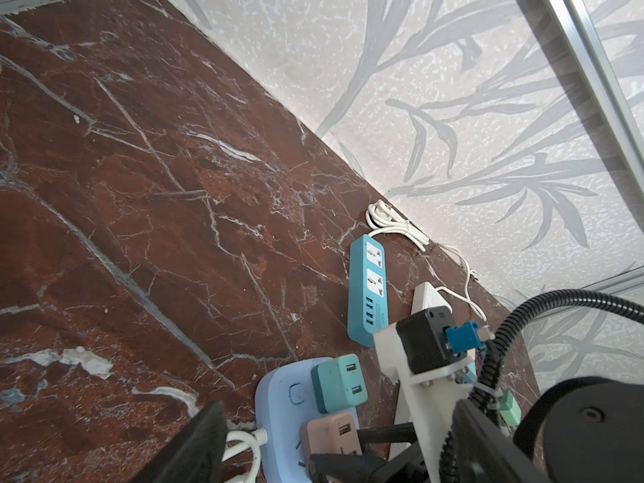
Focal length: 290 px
how long the blue power strip at pixel (368, 318) is?
1) 4.9 cm
2) 8.9 cm
3) 29.4 cm
4) 16.2 cm
4)

What's the as-the-crow-flies distance from the plug at pixel (328, 433) to the blue power strip at pixel (368, 318)?
1) 32.2 cm
2) 61.2 cm
3) 17.0 cm
3)

width check, the blue power strip at pixel (368, 318) vs 7.2 cm: is it wider
1) Yes
2) No
2)

How wide does the hand have to open to take the light-blue cube socket at pixel (339, 386)?
1) 4.7 cm
2) 15.0 cm
3) 8.4 cm
1)

Is the blue power strip at pixel (368, 318) nearer the camera than the light-blue cube socket at pixel (339, 386), or is it the reverse?
1) the light-blue cube socket
2) the blue power strip
1)

